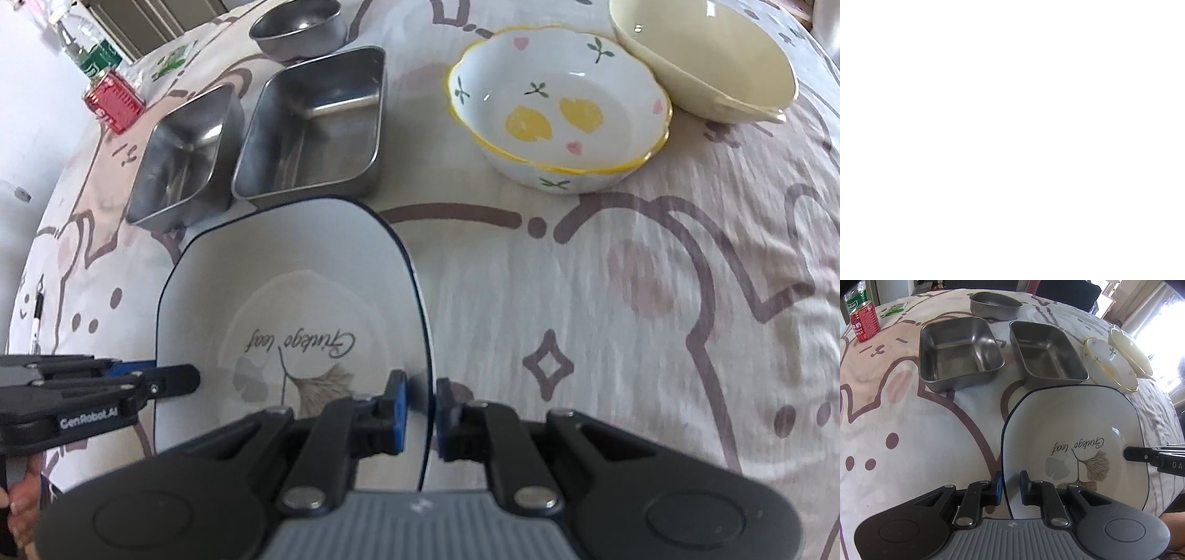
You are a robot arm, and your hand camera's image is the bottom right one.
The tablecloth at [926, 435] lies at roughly 18.0 centimetres from the camera.
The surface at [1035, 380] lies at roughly 20.1 centimetres from the camera.
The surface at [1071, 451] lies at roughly 18.3 centimetres from the camera.
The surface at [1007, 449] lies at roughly 14.9 centimetres from the camera.
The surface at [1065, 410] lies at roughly 17.4 centimetres from the camera.
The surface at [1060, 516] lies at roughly 6.1 centimetres from the camera.
